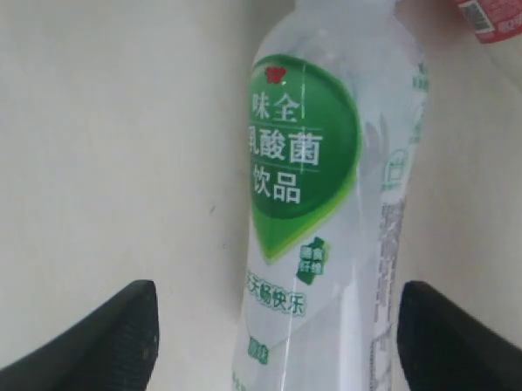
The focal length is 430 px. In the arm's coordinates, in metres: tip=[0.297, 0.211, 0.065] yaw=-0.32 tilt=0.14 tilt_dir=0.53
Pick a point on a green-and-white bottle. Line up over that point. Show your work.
Green-and-white bottle: at (323, 210)
Going straight down, the gripper lands at: (268, 268)
Error right in the image ≈ 0.017 m
Error up in the image ≈ 0.022 m
Image right, in the arm's axes = (cos(yaw), sin(yaw)) = (cos(-0.32), sin(-0.32)) = (0.949, -0.315)
Image up, in the arm's axes = (-sin(yaw), cos(yaw)) = (0.315, 0.949)
Move = error right × image right + error up × image up = 0.017 × (0.949, -0.315) + 0.022 × (0.315, 0.949) = (0.023, 0.016) m
Target = tip + move = (0.297, 0.211) + (0.023, 0.016) = (0.320, 0.227) m
Distance to move = √(0.023² + 0.016²) = 0.028 m
Lined up before the move (within 0.02 m)? 0.028 ≥ 0.02, so no
